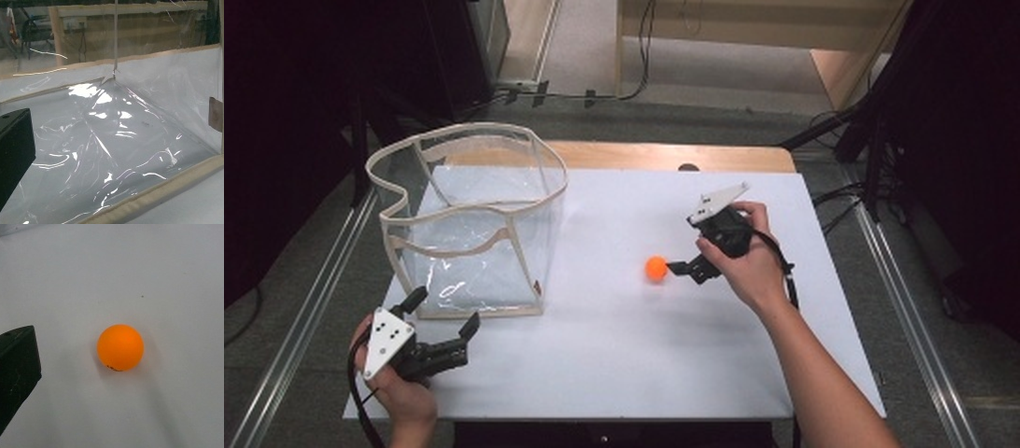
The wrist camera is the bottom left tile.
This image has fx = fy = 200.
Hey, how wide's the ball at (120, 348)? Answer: roughly 1.5 inches
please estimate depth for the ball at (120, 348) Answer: roughly 6.2 inches
